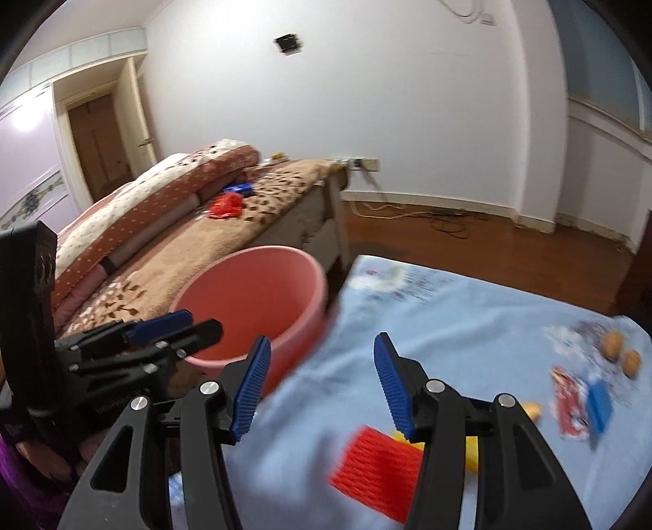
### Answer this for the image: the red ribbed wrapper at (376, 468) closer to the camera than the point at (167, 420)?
no

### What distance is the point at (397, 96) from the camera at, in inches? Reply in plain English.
Seen from the camera, the point at (397, 96) lies at a depth of 47.5 in.

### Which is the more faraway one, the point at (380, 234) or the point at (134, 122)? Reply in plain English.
Of the point at (380, 234) and the point at (134, 122), the camera is farther from the point at (134, 122).

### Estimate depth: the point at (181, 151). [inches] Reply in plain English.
The z-distance from the camera to the point at (181, 151) is 85.2 in.

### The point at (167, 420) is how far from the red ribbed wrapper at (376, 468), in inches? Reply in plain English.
The red ribbed wrapper at (376, 468) and the point at (167, 420) sit about 6.2 in from each other.

